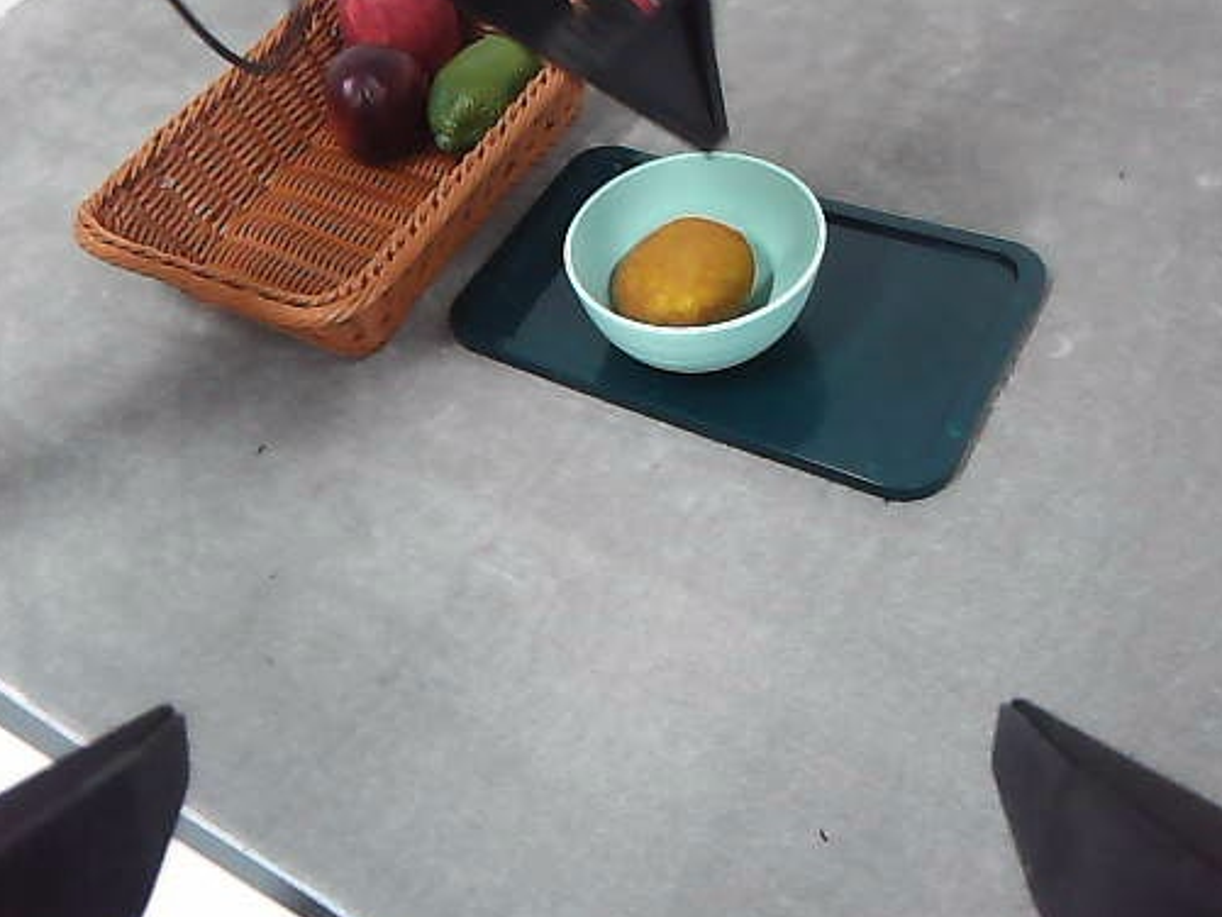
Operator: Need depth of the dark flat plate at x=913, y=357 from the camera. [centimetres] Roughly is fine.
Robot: 52 centimetres.
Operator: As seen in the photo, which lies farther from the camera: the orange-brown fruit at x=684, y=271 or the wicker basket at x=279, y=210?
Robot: The wicker basket.
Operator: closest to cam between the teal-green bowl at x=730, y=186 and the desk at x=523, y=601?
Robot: The desk.
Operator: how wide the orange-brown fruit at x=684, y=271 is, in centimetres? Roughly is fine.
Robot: 7 centimetres.
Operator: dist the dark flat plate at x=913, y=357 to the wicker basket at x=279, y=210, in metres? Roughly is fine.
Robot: 0.37 metres.
